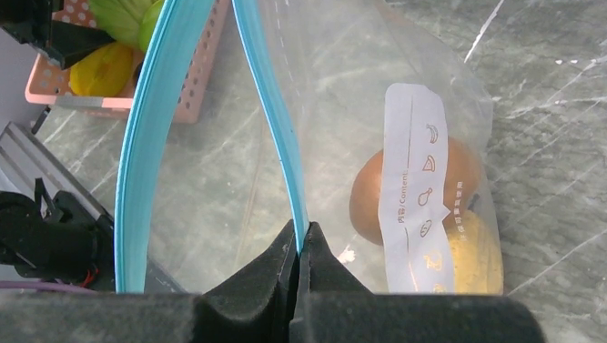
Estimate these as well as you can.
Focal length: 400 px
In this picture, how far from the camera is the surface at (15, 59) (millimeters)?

~596 millimeters

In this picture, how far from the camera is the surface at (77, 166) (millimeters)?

~542 millimeters

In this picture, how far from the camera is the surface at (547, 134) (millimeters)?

~306 millimeters

